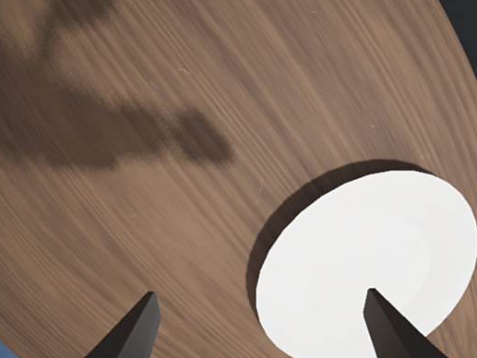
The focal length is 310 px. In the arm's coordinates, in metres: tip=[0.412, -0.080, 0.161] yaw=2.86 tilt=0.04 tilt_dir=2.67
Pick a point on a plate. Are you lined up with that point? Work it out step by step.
Plate: at (359, 252)
Where the gripper would land: (252, 184)
Offset right in the picture ≈ 0.092 m
Offset up in the picture ≈ -0.065 m
Picture right, in the arm's axes = (cos(yaw), sin(yaw)) = (cos(2.86), sin(2.86)) = (-0.961, 0.278)
Picture up, in the arm's axes = (-sin(yaw), cos(yaw)) = (-0.278, -0.961)
Move = offset right × picture right + offset up × picture up = 0.092 × (-0.961, 0.278) + (-0.065) × (-0.278, -0.961) = (-0.070, 0.088) m
New position = tip + move = (0.412, -0.080) + (-0.070, 0.088) = (0.342, 0.008) m
Length of the move = √((-0.070)² + 0.088²) = 0.112 m
Lined up (within 0.02 m)? 0.112 ≥ 0.02, so no
